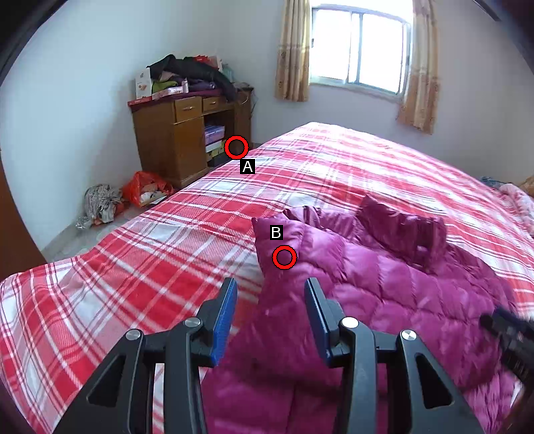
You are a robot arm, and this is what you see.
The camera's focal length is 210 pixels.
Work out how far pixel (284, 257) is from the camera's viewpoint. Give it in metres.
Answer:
About 0.184 m.
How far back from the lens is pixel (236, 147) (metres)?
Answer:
1.988 m.
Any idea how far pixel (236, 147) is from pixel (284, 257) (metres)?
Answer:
The distance is about 2.043 m.
